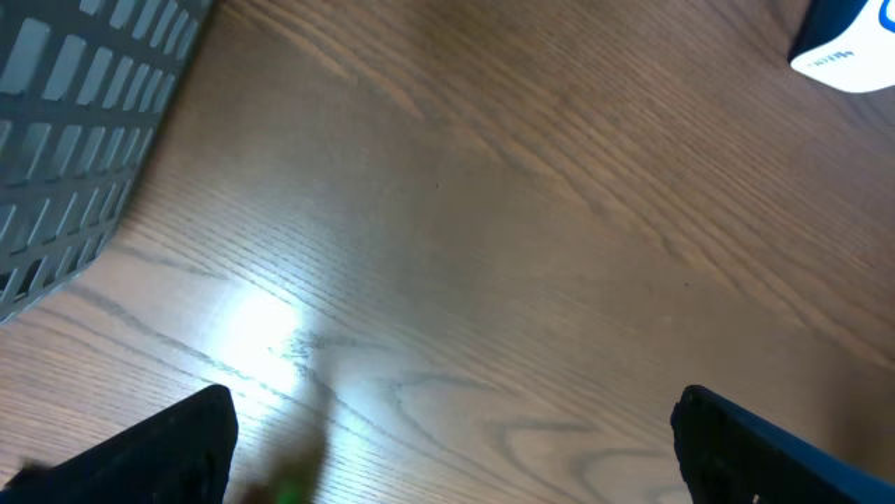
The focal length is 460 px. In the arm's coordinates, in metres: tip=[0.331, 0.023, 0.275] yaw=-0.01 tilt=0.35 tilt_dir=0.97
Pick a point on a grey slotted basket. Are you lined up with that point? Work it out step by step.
Grey slotted basket: at (94, 53)
Going straight down, the gripper lands at: (380, 235)
Error right in the picture ≈ -0.126 m
Error up in the picture ≈ 0.099 m
Picture right, in the arm's axes = (cos(yaw), sin(yaw)) = (cos(-0.01), sin(-0.01)) = (1.000, -0.010)
Picture up, in the arm's axes = (-sin(yaw), cos(yaw)) = (0.010, 1.000)
Move = error right · picture right + error up · picture up = -0.126 · (1.000, -0.010) + 0.099 · (0.010, 1.000) = (-0.125, 0.100) m
Target = tip + move = (0.331, 0.023) + (-0.125, 0.100) = (0.206, 0.123) m
Distance to move = √((-0.125)² + 0.100²) = 0.160 m
Lined up (within 0.02 m)? 0.160 ≥ 0.02, so no
